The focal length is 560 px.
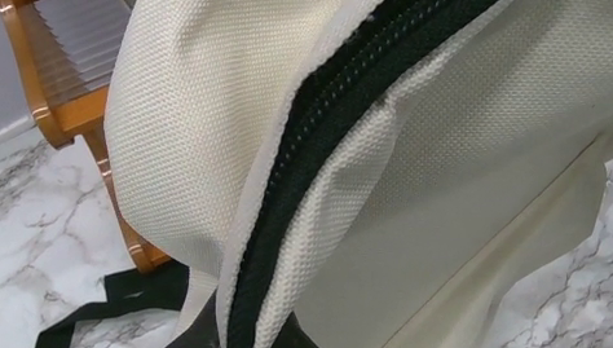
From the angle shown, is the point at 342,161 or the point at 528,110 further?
the point at 528,110

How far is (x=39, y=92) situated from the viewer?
33.0cm

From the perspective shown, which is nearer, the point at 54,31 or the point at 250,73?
the point at 250,73

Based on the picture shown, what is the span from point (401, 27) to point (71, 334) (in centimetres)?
43.1

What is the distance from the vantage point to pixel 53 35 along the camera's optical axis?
17.49 inches

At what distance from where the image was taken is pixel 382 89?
9.3 centimetres

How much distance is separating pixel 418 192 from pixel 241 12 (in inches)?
2.33

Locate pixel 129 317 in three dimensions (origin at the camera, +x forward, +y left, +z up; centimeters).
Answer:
(44.1, 14.4, -11.7)

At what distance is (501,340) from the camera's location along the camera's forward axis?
1.364 feet

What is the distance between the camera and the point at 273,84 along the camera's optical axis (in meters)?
0.130

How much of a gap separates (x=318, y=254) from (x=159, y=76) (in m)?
0.052

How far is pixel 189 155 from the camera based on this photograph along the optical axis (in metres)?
0.116

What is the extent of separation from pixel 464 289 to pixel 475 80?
0.475 ft

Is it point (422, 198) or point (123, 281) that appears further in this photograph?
point (123, 281)

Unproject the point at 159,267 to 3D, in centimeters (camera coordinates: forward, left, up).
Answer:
(45.0, 12.1, -7.7)

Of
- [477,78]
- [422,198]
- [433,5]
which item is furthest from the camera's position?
[422,198]

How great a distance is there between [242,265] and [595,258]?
423mm

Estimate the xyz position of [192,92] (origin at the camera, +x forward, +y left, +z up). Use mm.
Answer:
(117, 24, 17)

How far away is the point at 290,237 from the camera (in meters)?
0.092

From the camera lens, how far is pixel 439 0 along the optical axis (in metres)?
0.091

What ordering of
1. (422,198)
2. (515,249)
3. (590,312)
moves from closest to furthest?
(422,198)
(515,249)
(590,312)

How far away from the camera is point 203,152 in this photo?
117 millimetres

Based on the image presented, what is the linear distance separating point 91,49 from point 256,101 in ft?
1.342
